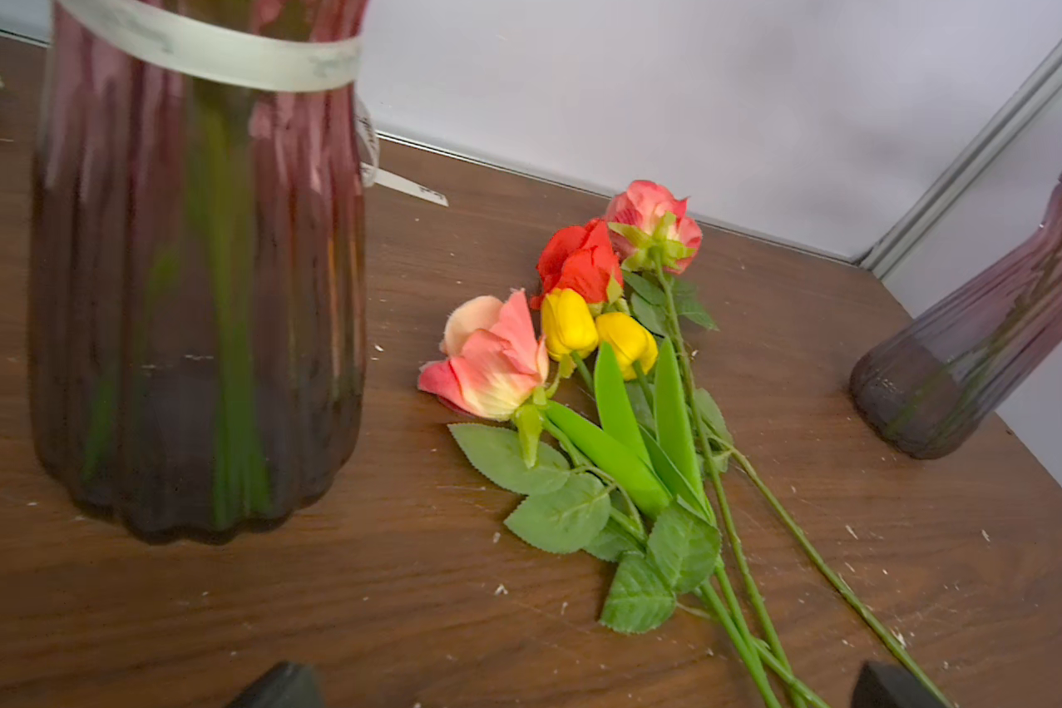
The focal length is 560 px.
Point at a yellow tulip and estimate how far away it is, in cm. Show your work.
Location: (619, 329)
Edge pixels: (604, 314), (649, 370)
Size in pixels = √((649 − 604)² + (370 − 314)²) = 72 px
True size ≈ 4.1 cm
Distance from the camera = focal length × true size ÷ size in pixels = 560 × 4.1 ÷ 72 = 31.9 cm
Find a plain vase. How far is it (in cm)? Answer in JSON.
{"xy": [947, 368], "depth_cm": 44.7}
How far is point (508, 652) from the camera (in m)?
0.23
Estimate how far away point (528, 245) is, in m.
0.43
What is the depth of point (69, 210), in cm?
13.3
